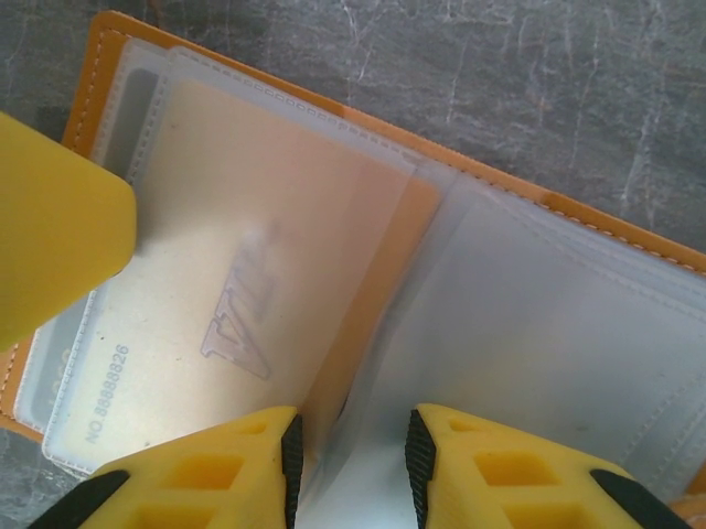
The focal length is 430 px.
depth at the pale credit card at (210,320): 9.2 centimeters
depth order point (86,269) vs point (340,493) - farther: point (340,493)
point (289,284) to the pale credit card at (210,320) dist: 2.0 centimeters
sensor-to-point (289,284) distance: 8.7 centimeters
point (124,391) camera depth: 9.8 centimeters
real distance point (666,73) to point (86,269): 10.8 centimeters
point (666,73) distance to camera: 8.0 centimeters
point (374,390) depth from viewpoint: 8.9 centimeters
